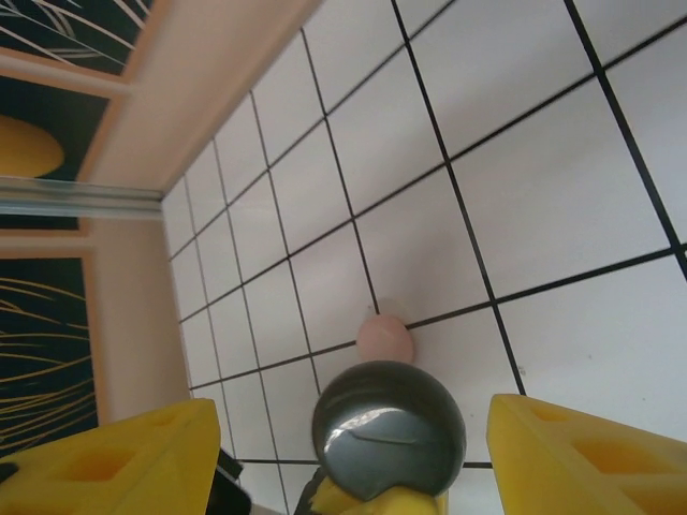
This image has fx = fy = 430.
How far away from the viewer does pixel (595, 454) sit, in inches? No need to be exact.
3 inches.
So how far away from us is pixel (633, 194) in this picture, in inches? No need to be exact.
8 inches.
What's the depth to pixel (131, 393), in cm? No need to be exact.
63 centimetres.
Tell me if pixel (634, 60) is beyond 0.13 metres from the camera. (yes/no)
Yes.
